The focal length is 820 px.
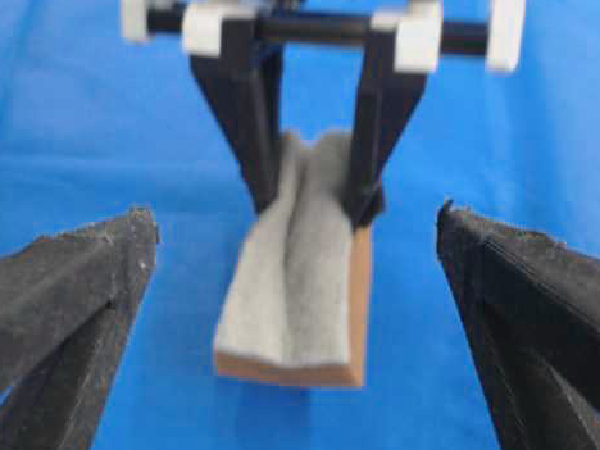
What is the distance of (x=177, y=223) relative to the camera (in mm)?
402

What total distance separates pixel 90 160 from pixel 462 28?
0.228m

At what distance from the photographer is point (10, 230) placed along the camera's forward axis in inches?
15.70

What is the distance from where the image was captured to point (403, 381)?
1.183ft

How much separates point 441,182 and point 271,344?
0.174m

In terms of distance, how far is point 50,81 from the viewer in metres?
0.449

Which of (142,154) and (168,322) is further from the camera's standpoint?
(142,154)

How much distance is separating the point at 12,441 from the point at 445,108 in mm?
348

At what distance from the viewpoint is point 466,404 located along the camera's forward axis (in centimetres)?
35.5

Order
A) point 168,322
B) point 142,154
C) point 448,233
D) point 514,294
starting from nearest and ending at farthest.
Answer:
point 514,294 → point 448,233 → point 168,322 → point 142,154

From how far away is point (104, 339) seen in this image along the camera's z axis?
14.0cm

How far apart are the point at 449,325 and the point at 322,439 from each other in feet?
0.257

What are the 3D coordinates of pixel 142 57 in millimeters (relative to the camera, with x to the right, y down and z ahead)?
(-89, -95, 458)

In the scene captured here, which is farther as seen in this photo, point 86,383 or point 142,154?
point 142,154

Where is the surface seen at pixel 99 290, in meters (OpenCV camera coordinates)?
(-0.033, 0.011, 0.133)

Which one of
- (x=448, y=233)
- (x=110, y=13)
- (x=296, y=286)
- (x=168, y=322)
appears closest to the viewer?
(x=448, y=233)

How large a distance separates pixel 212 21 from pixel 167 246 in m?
0.153

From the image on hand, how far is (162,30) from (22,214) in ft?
0.532

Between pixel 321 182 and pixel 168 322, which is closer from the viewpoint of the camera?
pixel 321 182

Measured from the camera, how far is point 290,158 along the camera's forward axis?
315 mm

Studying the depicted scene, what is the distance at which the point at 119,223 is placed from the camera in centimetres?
14.7

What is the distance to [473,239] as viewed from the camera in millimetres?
141

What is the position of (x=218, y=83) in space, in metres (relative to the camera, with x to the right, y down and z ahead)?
(-0.028, -0.049, 0.279)
